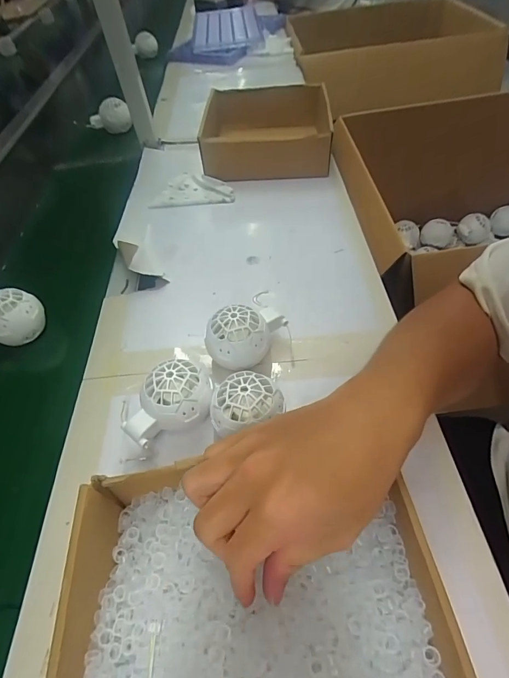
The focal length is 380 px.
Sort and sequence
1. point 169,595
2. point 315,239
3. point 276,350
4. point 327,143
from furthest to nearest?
1. point 327,143
2. point 315,239
3. point 276,350
4. point 169,595

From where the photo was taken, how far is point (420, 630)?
0.696 ft

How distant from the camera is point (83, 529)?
0.241 meters

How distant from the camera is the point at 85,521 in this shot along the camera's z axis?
0.799 ft

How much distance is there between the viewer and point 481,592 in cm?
26.7

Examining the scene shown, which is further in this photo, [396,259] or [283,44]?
[283,44]

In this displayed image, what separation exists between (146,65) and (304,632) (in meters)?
1.336

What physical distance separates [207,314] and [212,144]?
0.283 m

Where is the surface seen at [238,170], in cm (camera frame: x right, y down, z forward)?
(-2.6, -26.9, 61.1)

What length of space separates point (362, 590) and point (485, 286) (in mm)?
258

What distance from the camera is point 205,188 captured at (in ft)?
1.969

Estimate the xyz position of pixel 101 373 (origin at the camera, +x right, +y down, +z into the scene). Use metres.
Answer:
(-0.158, 0.035, 0.395)

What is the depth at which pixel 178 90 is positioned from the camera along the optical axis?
91.2 centimetres

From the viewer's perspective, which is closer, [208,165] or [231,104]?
[208,165]

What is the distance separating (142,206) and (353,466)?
0.506 meters

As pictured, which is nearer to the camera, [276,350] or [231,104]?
[276,350]

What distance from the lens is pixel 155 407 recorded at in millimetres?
318

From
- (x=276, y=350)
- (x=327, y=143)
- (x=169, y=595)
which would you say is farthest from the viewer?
(x=327, y=143)

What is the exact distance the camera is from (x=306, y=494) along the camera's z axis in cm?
19.4

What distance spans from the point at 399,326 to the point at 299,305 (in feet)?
0.433

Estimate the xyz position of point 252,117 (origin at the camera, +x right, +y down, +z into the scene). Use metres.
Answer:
(-0.004, -0.405, 0.700)

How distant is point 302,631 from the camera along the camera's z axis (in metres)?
0.225

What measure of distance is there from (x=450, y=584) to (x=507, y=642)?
0.042 metres
